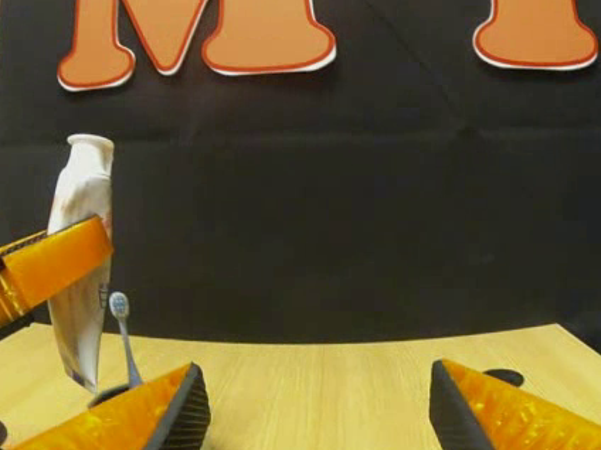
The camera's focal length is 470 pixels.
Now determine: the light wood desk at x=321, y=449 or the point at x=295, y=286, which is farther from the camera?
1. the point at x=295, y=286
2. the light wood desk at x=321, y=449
1
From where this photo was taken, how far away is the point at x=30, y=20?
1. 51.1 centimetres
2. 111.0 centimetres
1
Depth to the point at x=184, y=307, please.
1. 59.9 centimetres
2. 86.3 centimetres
1
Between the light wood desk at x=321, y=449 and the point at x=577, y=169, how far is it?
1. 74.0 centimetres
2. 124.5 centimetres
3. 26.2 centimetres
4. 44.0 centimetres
4
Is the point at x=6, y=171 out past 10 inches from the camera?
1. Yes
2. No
1
